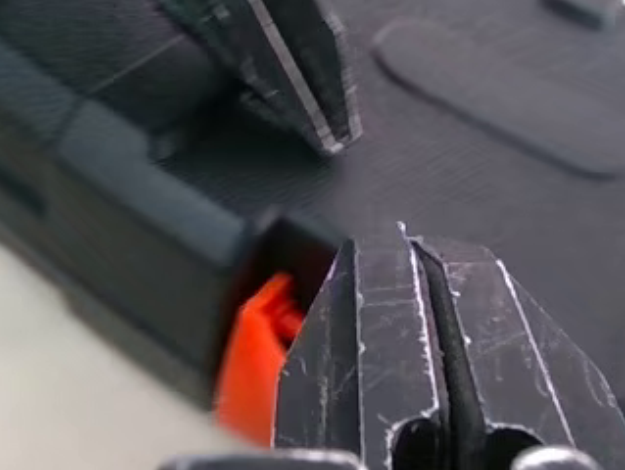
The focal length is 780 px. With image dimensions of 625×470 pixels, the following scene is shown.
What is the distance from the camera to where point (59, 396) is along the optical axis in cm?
16.4

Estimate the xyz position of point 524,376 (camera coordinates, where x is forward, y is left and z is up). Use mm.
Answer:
(67, -18, -12)

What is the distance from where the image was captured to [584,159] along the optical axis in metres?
0.14

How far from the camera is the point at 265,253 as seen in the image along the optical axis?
133mm

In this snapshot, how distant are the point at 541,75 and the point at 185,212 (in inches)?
3.30

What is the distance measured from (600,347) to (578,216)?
2.8 centimetres

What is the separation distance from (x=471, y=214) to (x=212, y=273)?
1.86 inches

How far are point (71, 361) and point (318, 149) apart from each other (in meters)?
0.07

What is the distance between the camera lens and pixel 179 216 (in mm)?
132

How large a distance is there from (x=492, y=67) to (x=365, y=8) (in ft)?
0.10

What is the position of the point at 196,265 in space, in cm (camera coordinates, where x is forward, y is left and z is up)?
(13.1, 1.9, -0.5)

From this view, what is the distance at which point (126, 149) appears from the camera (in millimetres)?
135

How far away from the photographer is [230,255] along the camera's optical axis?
5.06 inches

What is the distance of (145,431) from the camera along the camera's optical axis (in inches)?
6.36

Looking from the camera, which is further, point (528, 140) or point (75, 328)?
point (75, 328)

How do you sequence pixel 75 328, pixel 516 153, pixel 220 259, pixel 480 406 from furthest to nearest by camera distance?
pixel 75 328, pixel 516 153, pixel 220 259, pixel 480 406

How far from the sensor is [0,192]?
0.16 m

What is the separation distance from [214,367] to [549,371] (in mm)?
88

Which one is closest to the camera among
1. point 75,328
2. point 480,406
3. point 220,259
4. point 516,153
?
point 480,406

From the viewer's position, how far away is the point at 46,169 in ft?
0.47

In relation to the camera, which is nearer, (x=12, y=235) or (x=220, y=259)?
(x=220, y=259)

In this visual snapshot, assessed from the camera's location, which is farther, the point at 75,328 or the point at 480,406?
the point at 75,328

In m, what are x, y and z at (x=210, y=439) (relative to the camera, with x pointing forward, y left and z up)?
(0.163, 0.021, -0.042)
